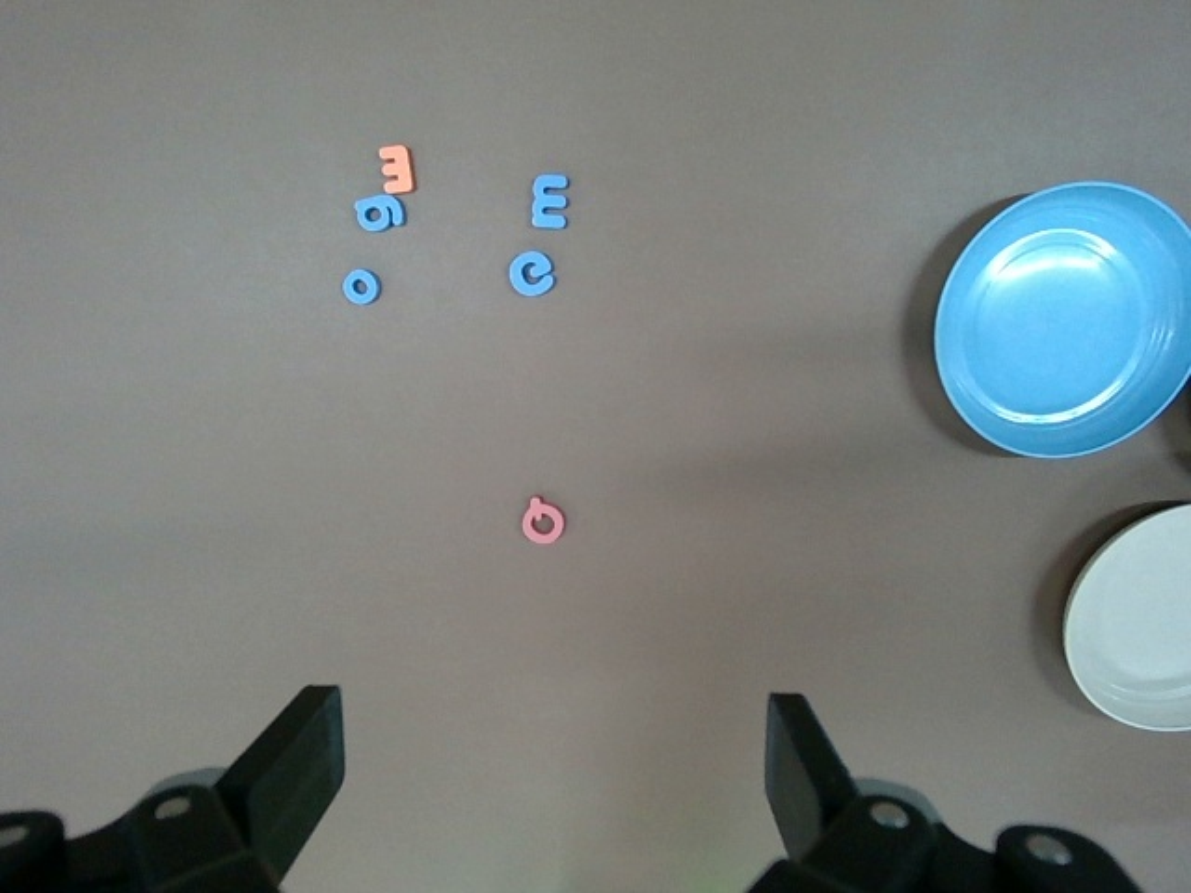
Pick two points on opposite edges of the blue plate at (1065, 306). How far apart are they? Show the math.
Actual span ≈ 19.6 cm
Edges: (1062, 185), (1062, 456)
Span in the image = 456 - 185 = 271 px
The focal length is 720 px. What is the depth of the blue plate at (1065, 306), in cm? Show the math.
Depth = focal length × actual span / span in the image = 720 × 19.6 / 271 = 52.1 cm
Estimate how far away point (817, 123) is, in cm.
51.2
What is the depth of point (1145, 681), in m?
0.601
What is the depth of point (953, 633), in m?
0.599
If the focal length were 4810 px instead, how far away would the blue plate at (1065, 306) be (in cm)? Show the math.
Depth = focal length × actual span / span in the image = 4810 × 19.6 / 271 = 347.9 cm
